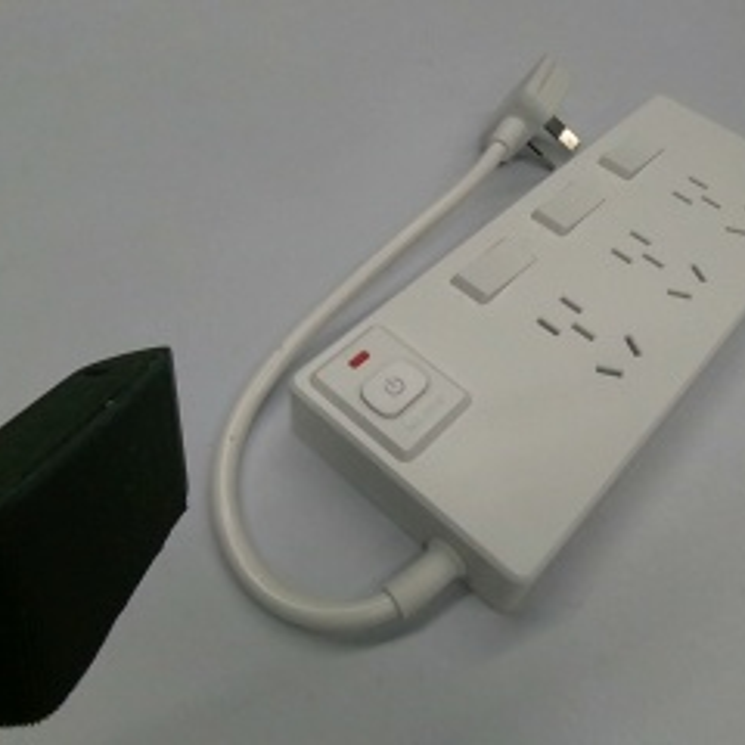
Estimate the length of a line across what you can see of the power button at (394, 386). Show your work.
Real span ≈ 1.8 cm
Edges: (370, 408), (417, 367)
Apparent span = sqrt((417 - 370)^2 + (408 - 367)^2) = 62 px
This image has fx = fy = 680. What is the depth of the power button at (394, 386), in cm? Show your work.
Distance = focal length * real span / apparent span = 680 * 1.8 / 62 = 19.7 cm
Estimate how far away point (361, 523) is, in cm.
19.5
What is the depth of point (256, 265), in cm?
24.6
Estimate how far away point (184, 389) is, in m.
0.214
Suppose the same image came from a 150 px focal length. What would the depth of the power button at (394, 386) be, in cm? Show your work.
Distance = focal length * real span / apparent span = 150 * 1.8 / 62 = 4.4 cm
